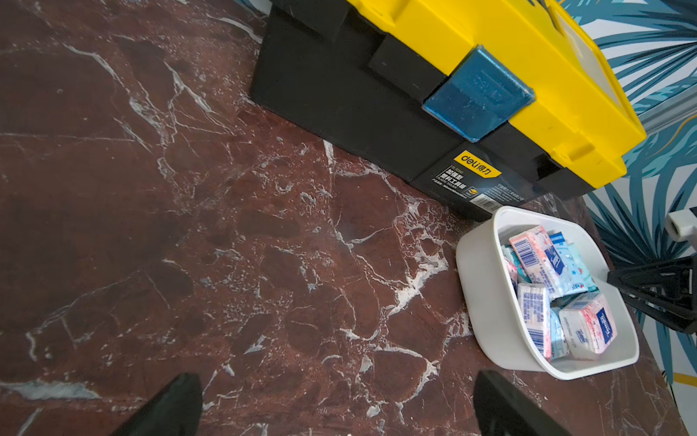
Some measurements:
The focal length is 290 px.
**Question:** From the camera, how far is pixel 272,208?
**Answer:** 25.0 cm

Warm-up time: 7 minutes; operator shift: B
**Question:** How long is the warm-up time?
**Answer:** The warm-up time is 7 minutes.

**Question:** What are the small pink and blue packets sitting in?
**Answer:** A white container

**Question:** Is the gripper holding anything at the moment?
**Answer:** No, the gripper isn't holding anything.

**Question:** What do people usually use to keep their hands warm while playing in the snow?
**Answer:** Gloves or mittens

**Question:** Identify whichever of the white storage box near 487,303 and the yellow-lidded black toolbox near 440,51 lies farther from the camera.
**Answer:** the white storage box

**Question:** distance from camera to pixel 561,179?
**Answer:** 29.8 cm

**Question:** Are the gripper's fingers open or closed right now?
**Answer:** The gripper is open, with its two fingers spread apart.

